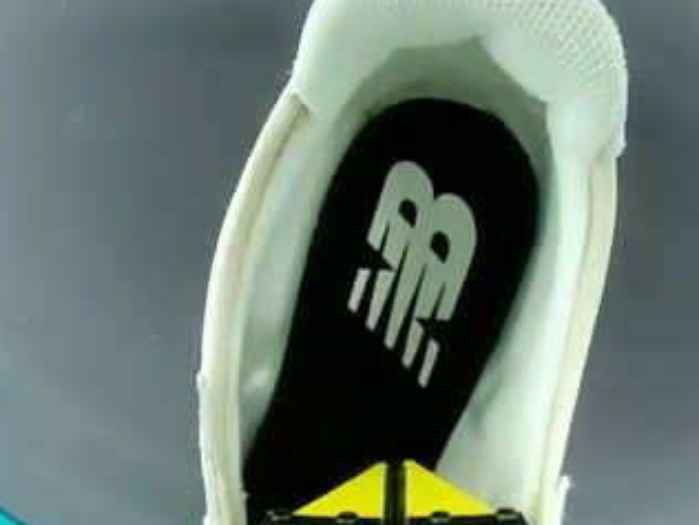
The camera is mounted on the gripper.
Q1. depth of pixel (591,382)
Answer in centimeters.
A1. 16.2 centimeters

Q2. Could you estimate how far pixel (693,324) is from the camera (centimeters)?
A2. 15.1 centimeters

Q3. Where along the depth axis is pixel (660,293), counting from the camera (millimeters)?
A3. 153 millimeters

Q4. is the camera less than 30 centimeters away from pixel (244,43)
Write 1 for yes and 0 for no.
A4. 1

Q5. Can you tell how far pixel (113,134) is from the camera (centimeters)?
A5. 18.0 centimeters

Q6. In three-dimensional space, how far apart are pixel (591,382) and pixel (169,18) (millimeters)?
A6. 229 millimeters

